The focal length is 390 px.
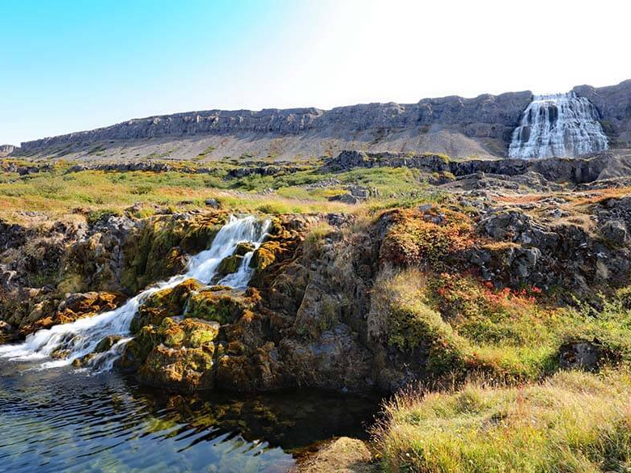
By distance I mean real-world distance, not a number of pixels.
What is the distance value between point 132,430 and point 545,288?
1352 cm

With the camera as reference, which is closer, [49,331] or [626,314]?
[626,314]

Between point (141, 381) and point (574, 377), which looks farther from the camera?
point (141, 381)

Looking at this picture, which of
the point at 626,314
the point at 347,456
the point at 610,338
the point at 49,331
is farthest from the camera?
the point at 49,331

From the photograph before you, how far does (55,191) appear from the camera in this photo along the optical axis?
1543 inches

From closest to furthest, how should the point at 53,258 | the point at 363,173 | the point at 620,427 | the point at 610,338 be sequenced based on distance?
the point at 620,427 < the point at 610,338 < the point at 53,258 < the point at 363,173

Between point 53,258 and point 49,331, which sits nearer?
point 49,331

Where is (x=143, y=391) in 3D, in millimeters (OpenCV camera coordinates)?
(-5392, 4874, 12223)

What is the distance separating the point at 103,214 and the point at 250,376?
69.3 ft

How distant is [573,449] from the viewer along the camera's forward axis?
18.1 feet

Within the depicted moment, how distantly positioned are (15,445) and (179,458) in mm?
4012

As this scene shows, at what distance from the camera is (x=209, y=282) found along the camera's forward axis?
18.8 metres

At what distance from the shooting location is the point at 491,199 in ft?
66.6

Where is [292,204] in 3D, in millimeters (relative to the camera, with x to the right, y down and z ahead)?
(-1921, -2694, 32496)

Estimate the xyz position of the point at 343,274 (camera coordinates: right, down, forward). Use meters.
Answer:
(1.09, 1.48, 15.18)

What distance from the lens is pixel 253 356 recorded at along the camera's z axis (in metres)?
13.0

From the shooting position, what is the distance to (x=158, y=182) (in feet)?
200

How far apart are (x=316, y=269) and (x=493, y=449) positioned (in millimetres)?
10418

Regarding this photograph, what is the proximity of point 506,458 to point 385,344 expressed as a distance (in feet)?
23.0

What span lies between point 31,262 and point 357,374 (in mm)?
21722

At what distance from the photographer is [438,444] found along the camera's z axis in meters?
6.21

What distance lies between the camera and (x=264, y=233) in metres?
21.1

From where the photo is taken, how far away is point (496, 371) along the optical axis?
1017 centimetres
